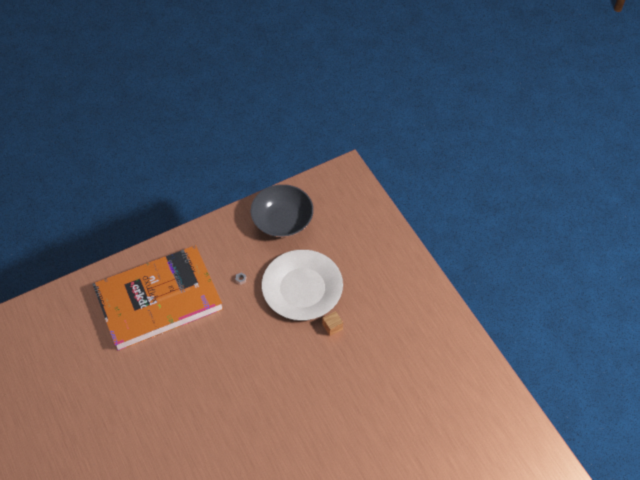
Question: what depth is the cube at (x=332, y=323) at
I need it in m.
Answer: 1.71 metres

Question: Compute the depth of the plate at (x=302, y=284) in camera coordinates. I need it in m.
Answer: 1.78 metres

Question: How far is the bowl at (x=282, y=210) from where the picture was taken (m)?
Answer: 1.87 metres

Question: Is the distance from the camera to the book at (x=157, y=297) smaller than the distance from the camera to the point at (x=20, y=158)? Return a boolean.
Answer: True

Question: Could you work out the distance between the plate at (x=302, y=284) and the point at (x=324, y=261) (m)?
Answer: 0.06 metres

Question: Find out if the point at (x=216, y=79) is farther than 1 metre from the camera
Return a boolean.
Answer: True

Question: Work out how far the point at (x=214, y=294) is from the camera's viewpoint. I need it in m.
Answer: 1.74 metres

